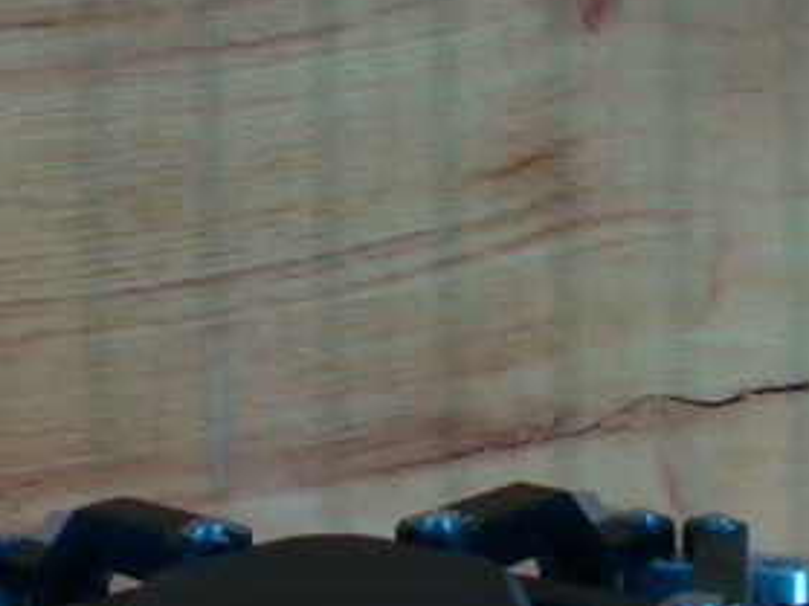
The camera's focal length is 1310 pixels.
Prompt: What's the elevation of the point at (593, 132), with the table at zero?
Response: 0 mm

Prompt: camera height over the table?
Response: 440 mm

